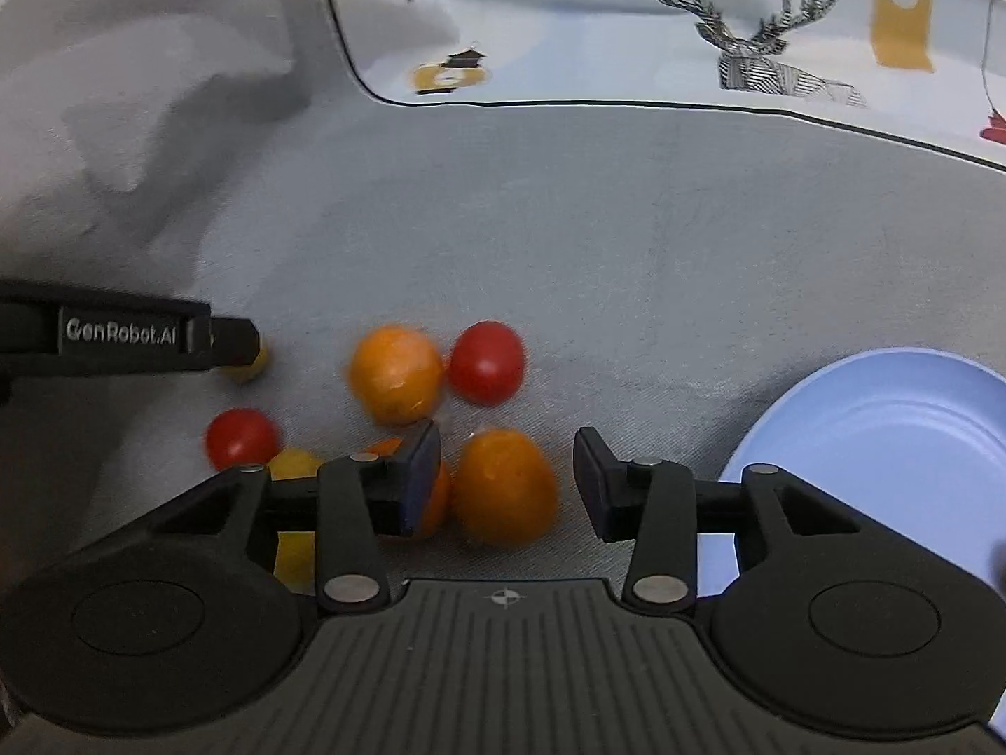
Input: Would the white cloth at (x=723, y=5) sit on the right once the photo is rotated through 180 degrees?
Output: no
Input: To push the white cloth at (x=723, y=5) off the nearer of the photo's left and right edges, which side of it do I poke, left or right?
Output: left
